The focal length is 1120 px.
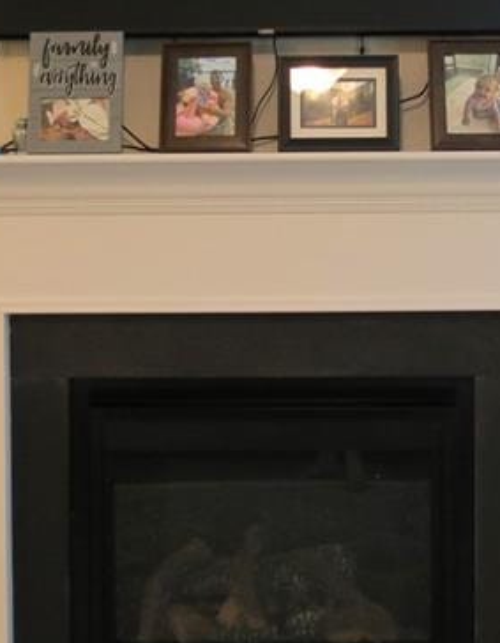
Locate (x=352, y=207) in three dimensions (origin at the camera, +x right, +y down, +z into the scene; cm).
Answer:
(22, -24, 237)

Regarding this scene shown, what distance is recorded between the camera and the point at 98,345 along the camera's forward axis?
2.48m

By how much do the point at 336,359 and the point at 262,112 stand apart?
56cm

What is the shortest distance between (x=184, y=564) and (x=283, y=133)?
1.01 m

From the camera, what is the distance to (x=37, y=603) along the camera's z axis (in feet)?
8.43

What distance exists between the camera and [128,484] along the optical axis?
258cm

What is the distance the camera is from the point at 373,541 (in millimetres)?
2603

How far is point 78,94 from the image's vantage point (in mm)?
2333

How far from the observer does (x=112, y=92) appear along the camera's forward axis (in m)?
2.33

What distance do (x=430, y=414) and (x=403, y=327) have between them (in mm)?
206

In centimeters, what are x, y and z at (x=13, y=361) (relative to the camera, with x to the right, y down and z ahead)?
(-52, 8, 250)

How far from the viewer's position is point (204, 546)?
2.62m

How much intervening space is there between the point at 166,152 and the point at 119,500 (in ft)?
2.61

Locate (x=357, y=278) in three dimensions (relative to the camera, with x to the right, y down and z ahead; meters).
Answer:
(0.23, -0.09, 2.40)

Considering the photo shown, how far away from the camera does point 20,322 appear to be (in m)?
2.48

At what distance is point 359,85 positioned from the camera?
7.70 feet

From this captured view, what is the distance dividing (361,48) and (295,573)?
119cm

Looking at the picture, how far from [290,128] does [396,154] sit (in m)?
0.23
